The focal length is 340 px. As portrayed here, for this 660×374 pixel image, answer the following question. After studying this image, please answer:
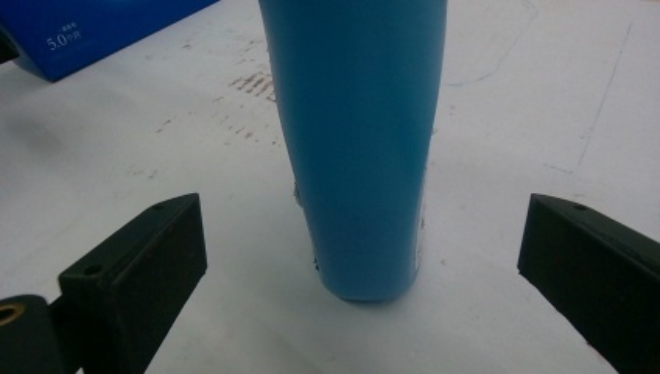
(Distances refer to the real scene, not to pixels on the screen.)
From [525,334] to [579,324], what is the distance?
0.066 meters

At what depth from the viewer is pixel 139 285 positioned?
0.211 ft

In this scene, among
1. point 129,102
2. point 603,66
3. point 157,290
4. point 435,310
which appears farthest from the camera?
point 129,102

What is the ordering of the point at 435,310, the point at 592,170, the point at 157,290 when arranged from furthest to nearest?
the point at 592,170 → the point at 435,310 → the point at 157,290

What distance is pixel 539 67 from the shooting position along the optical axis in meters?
0.251

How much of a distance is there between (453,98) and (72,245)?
0.846 feet

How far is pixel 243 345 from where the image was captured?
14.2 cm

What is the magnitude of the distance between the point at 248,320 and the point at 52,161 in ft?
0.706

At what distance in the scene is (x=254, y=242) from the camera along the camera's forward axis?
0.177 metres

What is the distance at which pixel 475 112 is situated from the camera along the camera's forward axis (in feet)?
0.741

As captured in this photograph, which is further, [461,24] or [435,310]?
[461,24]

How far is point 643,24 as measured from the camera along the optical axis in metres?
0.274

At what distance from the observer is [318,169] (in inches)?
3.62

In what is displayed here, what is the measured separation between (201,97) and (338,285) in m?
0.220

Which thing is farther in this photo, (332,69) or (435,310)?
(435,310)

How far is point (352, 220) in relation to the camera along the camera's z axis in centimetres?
10.3

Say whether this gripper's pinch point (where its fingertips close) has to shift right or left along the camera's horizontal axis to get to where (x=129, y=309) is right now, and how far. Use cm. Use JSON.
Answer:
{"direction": "left", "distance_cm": 4.5}

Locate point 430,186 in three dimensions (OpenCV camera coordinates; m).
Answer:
(0.056, 0.000, 0.189)

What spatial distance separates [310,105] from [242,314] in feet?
0.362

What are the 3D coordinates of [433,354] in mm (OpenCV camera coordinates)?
(40, 65, 130)

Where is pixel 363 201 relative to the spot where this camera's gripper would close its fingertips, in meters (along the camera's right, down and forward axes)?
(0.001, -0.002, -0.016)

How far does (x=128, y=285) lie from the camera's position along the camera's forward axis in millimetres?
61

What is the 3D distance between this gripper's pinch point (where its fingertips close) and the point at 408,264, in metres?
0.034

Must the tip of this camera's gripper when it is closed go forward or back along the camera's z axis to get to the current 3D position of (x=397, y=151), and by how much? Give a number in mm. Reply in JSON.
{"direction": "back", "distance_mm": 25}

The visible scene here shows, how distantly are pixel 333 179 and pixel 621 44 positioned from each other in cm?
29.7

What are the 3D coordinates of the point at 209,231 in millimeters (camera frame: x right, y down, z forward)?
(-66, 25, 187)

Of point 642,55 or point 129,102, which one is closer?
point 642,55
